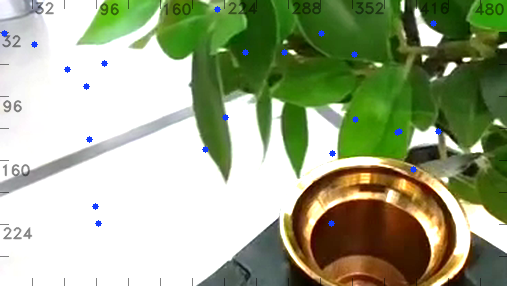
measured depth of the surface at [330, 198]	0.09 metres
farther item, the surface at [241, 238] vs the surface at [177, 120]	The surface at [177, 120]
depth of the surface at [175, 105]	2.31 metres
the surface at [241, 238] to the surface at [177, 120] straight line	0.78 metres
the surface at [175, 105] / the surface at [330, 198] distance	2.26 metres
